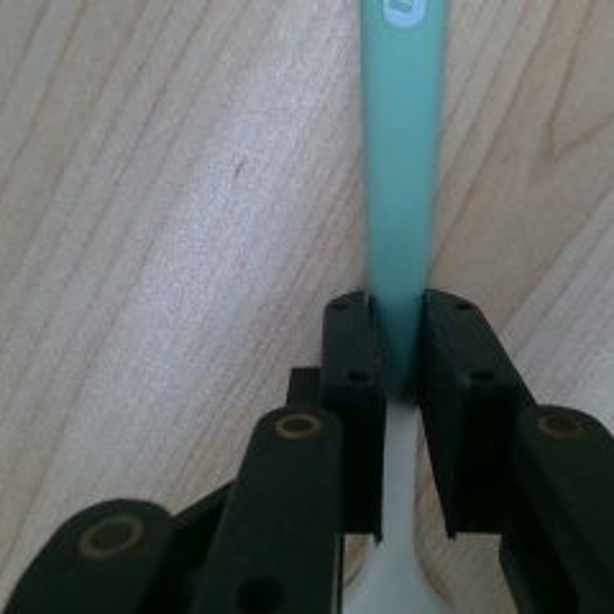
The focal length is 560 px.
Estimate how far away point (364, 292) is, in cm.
9.6
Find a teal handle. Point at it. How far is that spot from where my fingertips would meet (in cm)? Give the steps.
Where the fingertips would meet: at (387, 344), depth ≈ 11.4 cm
Teal handle: at (402, 180), depth ≈ 8.4 cm
Forward = object depth - fingertip depth = 8.4 - 11.4 = -3.0 cm
Right of the fingertips ≈ 0.0 cm
Down from the fingertips ≈ -2.7 cm
Distance = √(forward² + right² + down²) = √((-3.0)² + 0.0² + (-2.7)²) = 4.0 cm
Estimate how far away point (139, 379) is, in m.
0.114
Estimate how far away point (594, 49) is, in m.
0.100
